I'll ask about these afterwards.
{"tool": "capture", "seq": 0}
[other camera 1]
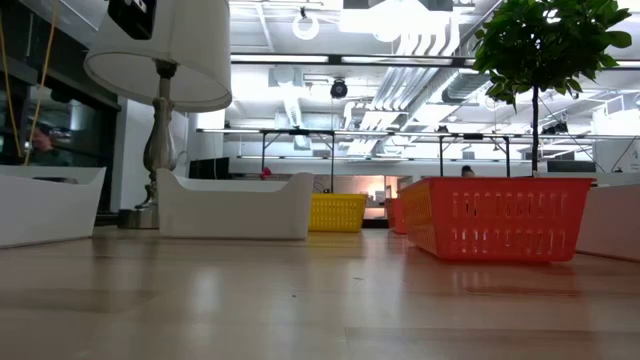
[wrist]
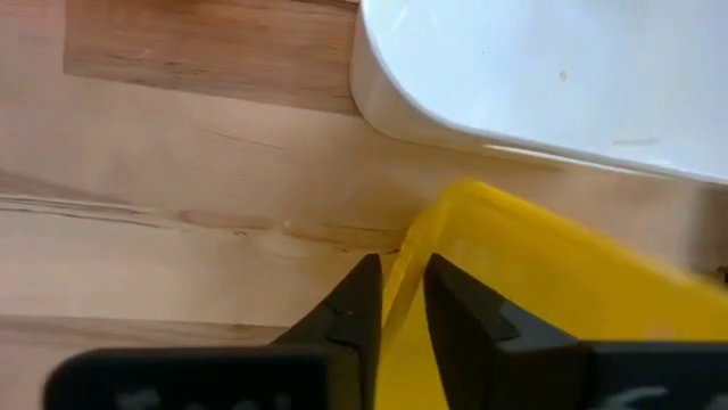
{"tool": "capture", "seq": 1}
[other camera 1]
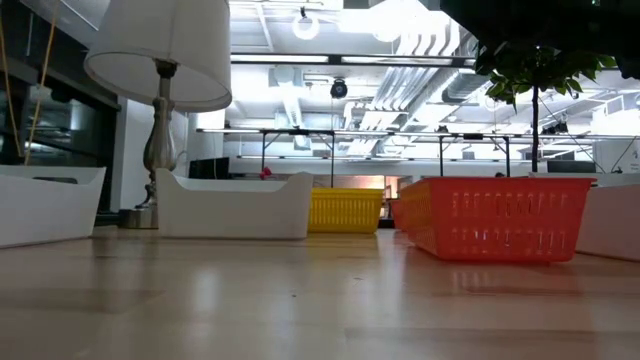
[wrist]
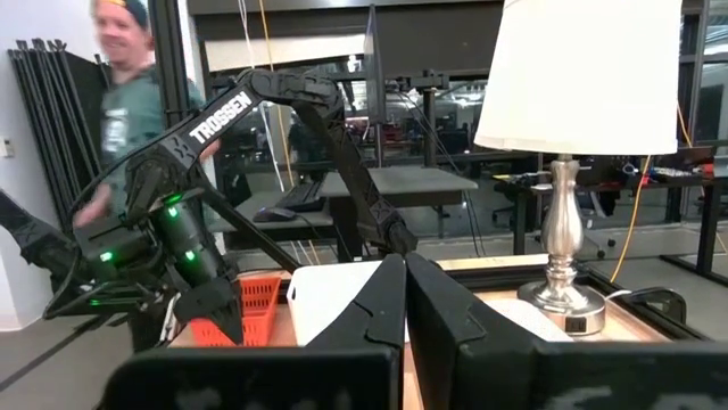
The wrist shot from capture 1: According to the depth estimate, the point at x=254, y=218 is 119.7 cm from the camera.
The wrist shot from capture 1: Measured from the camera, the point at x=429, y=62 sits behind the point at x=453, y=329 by 338.2 cm.
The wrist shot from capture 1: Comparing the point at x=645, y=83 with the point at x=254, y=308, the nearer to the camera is the point at x=645, y=83.
